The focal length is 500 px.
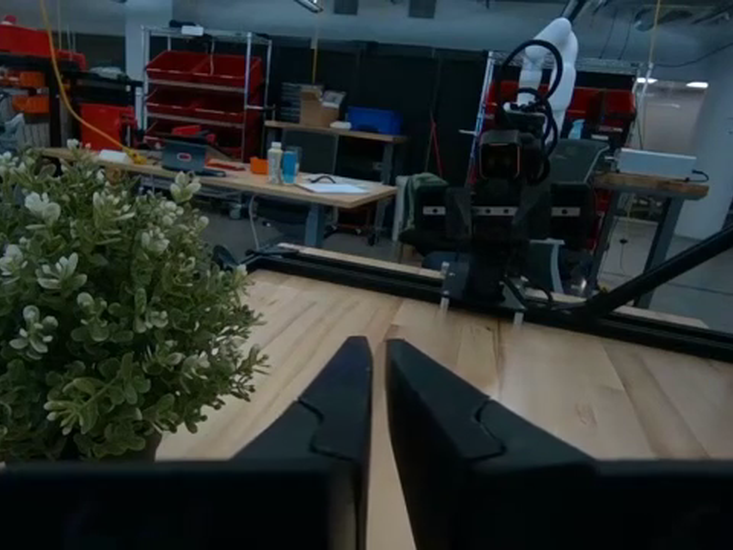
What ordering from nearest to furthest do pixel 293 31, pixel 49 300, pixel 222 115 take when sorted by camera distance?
1. pixel 49 300
2. pixel 222 115
3. pixel 293 31

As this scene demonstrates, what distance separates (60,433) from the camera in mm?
200

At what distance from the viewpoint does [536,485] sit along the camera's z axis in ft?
0.150

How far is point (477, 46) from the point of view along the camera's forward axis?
4.438 m

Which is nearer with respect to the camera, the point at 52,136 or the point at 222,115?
the point at 52,136

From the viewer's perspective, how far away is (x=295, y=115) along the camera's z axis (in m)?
4.235

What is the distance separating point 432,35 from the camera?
4.457 meters

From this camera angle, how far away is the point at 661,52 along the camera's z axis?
173.83 inches

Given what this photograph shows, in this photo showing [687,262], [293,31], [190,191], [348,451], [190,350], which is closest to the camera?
[348,451]

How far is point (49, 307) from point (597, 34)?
17.294 feet

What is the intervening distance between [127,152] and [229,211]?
1.733 meters

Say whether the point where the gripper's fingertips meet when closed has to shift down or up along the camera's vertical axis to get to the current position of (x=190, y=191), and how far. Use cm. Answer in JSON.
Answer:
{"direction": "up", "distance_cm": 6.4}

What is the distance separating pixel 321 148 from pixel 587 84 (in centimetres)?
200.2

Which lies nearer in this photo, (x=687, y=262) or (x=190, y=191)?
(x=190, y=191)

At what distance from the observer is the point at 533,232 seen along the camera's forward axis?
0.567m

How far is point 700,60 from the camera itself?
438.6 centimetres

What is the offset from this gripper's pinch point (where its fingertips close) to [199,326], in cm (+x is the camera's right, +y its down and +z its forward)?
(-8.5, 0.5, 12.7)

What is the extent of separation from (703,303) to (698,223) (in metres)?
2.113

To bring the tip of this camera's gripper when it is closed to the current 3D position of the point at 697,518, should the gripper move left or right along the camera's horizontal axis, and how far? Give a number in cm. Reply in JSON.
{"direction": "right", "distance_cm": 2.2}

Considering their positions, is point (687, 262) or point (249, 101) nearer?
point (687, 262)

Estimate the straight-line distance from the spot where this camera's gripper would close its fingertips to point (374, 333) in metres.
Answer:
0.519

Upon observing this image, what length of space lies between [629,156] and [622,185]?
0.496 feet

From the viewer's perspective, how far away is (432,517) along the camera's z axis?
0.249 feet

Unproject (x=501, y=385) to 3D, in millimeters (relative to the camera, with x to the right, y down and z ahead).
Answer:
(143, 118, 538)

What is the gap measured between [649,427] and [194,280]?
1.544ft

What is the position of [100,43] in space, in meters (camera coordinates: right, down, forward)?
(-2.578, -2.240, 4.597)

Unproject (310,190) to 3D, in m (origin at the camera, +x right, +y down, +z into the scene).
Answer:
(-0.250, -0.375, 2.184)
